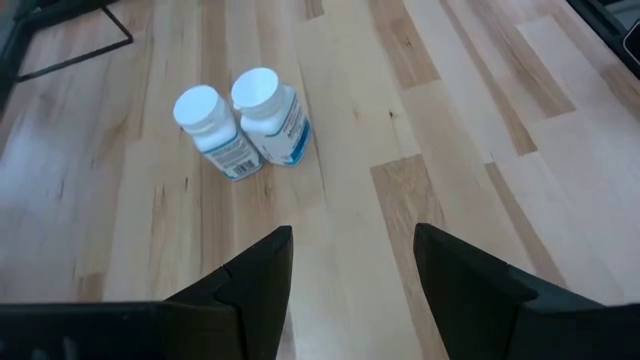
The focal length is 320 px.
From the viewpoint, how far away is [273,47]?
389 millimetres

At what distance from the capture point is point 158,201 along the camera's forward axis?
0.326 meters

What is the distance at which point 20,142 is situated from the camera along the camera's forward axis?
423 mm

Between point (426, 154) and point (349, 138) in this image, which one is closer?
point (426, 154)

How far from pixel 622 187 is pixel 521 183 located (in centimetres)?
6.5

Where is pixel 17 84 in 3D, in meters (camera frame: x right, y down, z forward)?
(-0.465, -0.151, 0.489)

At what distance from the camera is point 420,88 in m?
0.311

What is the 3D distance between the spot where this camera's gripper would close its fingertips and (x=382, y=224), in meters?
0.156

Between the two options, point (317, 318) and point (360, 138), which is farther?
point (360, 138)

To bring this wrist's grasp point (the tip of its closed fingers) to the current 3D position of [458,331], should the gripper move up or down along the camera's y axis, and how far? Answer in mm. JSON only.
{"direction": "down", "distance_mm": 17}

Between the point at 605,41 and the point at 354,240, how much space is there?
0.933ft

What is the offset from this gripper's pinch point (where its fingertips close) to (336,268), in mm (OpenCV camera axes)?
(0, 47, 144)

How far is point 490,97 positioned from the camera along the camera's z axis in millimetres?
288

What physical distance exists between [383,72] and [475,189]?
0.152 metres

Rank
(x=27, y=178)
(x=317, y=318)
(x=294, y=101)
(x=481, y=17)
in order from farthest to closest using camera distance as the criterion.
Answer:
(x=27, y=178)
(x=481, y=17)
(x=294, y=101)
(x=317, y=318)

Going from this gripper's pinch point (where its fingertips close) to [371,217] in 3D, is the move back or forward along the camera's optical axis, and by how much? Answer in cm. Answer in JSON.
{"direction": "forward", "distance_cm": 15.6}

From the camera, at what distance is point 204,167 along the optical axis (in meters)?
0.331

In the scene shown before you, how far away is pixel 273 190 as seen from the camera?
0.980 feet

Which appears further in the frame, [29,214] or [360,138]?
[29,214]

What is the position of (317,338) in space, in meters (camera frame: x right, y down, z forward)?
(-0.004, 0.112, 0.234)

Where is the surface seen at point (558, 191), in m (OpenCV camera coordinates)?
(0.176, 0.006, 0.239)

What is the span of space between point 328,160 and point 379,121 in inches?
2.41

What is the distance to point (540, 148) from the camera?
25.7cm

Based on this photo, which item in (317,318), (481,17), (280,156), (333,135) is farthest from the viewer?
(481,17)

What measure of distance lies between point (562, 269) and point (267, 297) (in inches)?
8.93

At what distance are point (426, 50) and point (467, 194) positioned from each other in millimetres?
163

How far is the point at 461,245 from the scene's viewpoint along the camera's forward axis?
0.284ft
